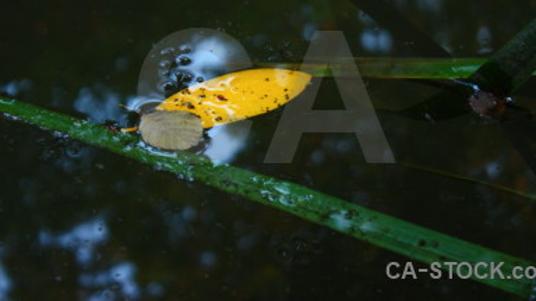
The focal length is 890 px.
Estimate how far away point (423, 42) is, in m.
0.369
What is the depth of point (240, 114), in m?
0.342
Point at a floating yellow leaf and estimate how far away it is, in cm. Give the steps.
Location: (239, 95)
Endpoints: (158, 109), (309, 81)
Size in pixels = sqrt((309 - 158)^2 + (109 - 81)^2) = 154 px
Physical size: about 6.0 cm
Depth = focal length * physical size / size in pixels = 890 * 6.0 / 154 = 34.7 cm
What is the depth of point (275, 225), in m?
0.320
